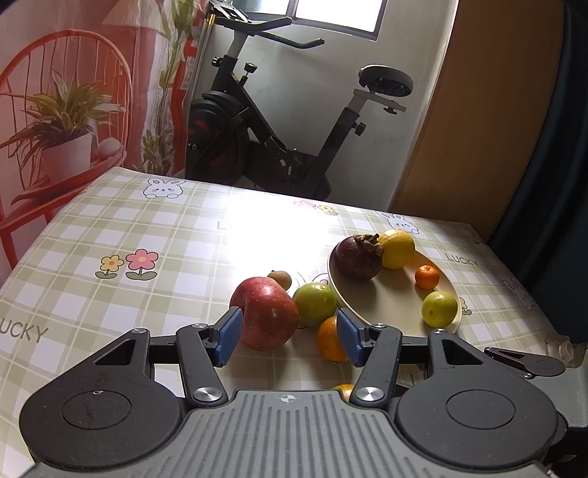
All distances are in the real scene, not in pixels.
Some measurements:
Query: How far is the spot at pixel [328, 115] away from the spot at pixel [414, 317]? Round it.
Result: 118 cm
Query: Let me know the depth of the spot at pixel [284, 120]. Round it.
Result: 130 cm
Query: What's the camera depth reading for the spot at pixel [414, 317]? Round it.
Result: 32 cm
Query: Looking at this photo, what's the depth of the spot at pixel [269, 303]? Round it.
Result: 22 cm
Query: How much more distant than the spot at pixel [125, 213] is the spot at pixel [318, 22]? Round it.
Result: 71 cm
